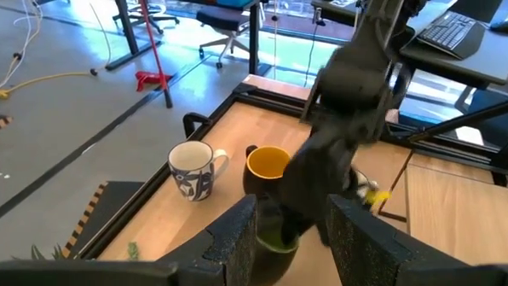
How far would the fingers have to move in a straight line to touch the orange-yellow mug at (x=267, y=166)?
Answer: approximately 44.2 cm
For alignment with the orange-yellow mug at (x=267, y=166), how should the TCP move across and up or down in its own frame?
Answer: 0.8 cm left, then 15.3 cm down
